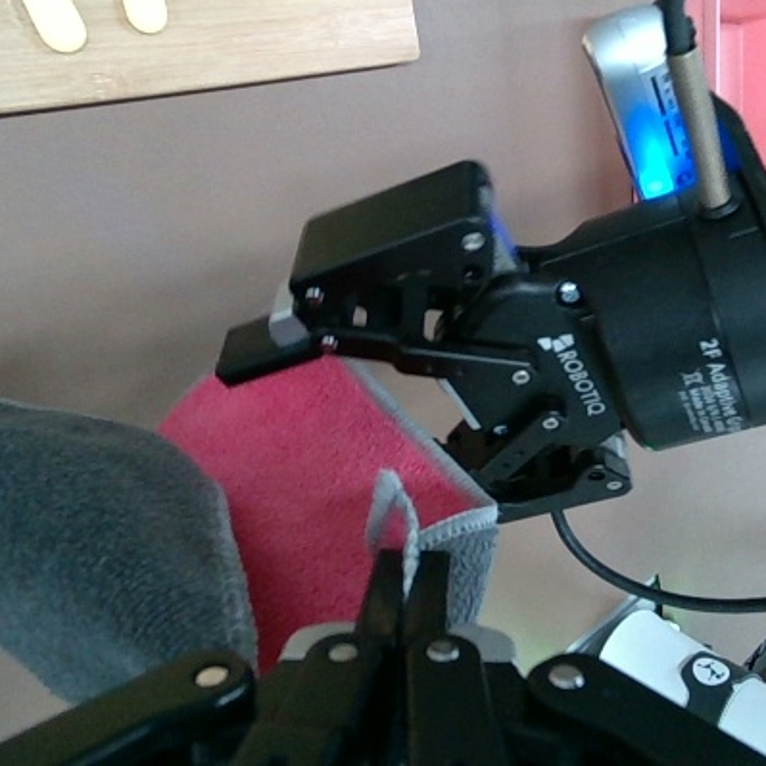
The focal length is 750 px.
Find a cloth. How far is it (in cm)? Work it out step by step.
Pixel: (64, 530)
Endpoints: (14, 654), (70, 413)
Span in pixels = √((70 − 14)² + (654 − 413)²) = 247 px
Real span ≈ 7.3 cm
Depth = focal length × real span ÷ span in pixels = 750 × 7.3 ÷ 247 = 22.2 cm
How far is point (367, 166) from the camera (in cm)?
52.1
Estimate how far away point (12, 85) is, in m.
0.363
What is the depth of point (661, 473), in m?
0.834
